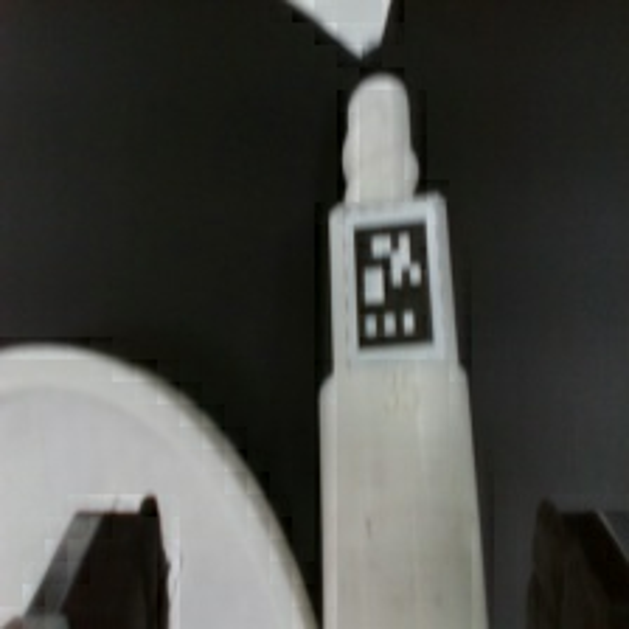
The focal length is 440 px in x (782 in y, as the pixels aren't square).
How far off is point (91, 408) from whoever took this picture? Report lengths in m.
0.15m
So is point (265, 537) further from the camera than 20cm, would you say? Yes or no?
No
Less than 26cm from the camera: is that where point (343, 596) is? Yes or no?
Yes
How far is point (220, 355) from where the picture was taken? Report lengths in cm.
15cm
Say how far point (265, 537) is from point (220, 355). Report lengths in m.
0.04m
